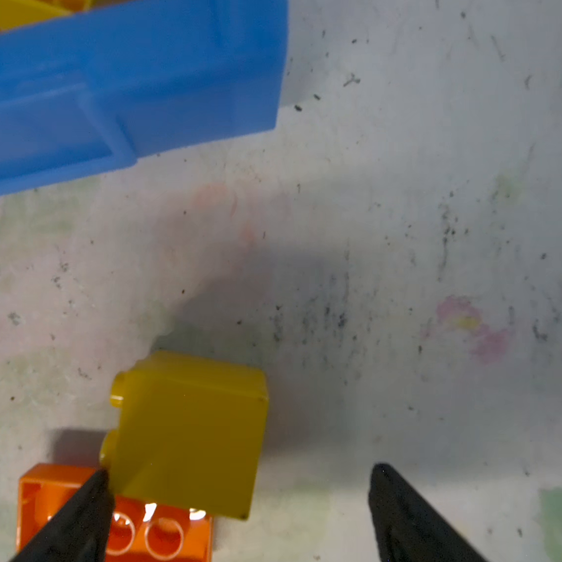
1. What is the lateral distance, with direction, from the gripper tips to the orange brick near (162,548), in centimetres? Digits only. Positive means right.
-2.4
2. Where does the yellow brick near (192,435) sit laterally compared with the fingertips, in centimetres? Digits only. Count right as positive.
-1.2
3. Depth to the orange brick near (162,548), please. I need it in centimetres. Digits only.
10.8
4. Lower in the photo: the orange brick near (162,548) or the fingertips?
the orange brick near (162,548)
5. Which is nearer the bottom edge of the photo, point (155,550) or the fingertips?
point (155,550)
